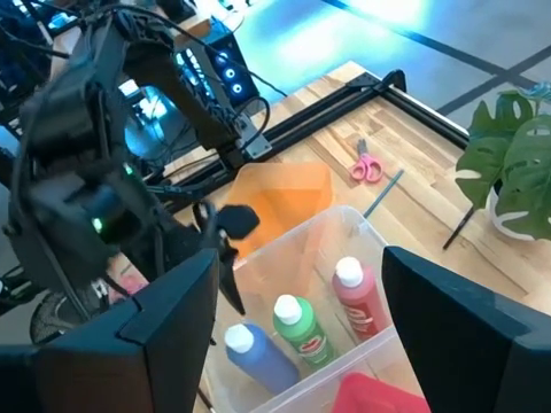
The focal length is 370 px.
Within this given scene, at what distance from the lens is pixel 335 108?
2.845 feet

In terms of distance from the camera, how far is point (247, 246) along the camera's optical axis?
71.2cm

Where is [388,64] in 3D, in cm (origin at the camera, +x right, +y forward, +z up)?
(75.3, 248.2, 94.5)

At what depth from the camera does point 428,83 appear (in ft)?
7.28

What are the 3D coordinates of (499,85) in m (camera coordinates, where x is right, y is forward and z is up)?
(1.211, 2.005, 0.654)

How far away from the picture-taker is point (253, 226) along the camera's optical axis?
0.39m

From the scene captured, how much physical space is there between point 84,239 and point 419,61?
100.68 inches

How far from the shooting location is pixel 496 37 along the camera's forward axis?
227.7cm

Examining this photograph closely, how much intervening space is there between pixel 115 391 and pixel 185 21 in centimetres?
185.5

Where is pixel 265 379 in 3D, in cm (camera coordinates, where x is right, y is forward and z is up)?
(-1.2, 45.8, -21.1)

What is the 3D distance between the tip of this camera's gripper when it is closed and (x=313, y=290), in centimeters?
51.4

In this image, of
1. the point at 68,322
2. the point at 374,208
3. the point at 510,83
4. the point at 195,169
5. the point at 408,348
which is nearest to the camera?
the point at 408,348

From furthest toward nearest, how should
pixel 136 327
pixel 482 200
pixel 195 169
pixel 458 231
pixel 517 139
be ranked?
pixel 195 169
pixel 458 231
pixel 482 200
pixel 517 139
pixel 136 327

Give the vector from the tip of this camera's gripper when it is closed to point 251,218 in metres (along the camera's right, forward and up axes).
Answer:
(-0.034, 0.284, 0.005)

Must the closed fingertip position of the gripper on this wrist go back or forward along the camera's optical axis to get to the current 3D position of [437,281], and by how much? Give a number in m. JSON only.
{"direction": "back", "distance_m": 0.028}

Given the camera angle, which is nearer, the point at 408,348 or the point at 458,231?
the point at 408,348

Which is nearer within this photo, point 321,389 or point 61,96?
point 61,96

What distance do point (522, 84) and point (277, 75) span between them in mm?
1627

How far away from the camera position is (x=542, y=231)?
0.41 meters

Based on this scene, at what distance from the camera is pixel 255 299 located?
0.62 meters

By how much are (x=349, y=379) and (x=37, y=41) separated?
261.9 centimetres

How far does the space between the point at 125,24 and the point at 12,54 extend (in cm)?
165.5

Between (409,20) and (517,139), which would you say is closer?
(517,139)

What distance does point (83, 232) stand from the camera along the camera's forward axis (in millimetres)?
255

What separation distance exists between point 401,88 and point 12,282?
99.3 cm

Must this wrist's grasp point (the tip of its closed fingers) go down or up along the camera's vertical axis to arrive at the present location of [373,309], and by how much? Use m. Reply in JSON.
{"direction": "down", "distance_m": 0.108}

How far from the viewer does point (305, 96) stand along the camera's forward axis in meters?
0.96
